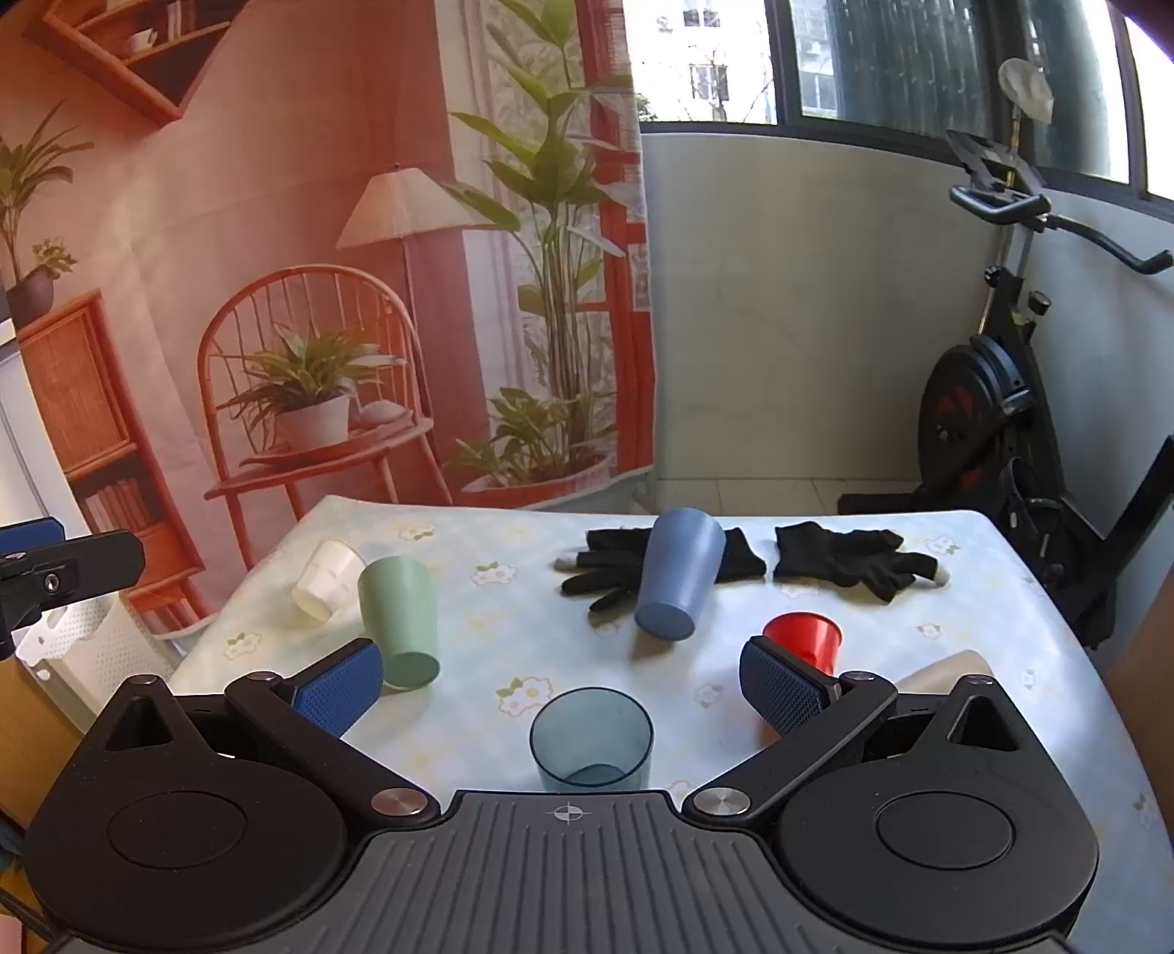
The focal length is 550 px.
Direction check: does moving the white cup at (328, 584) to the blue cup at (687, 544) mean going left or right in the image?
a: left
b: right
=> b
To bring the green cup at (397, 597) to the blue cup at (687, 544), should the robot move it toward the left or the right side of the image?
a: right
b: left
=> a
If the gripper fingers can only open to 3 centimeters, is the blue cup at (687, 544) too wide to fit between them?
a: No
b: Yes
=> b
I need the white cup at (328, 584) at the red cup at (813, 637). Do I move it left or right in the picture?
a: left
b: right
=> b
